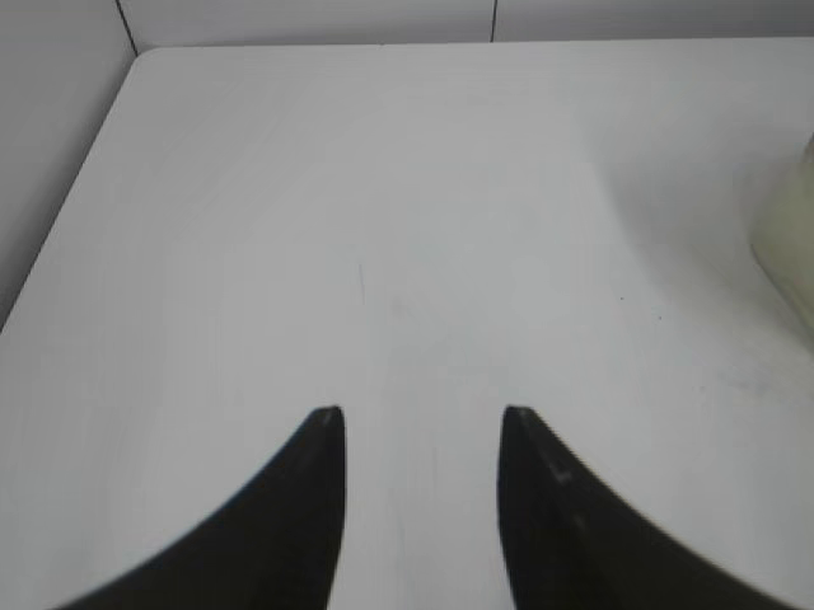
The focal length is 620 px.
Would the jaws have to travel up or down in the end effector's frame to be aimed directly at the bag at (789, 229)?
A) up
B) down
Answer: B
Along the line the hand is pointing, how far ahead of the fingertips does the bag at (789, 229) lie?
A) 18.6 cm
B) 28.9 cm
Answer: B
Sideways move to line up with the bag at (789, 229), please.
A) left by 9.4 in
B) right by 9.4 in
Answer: B
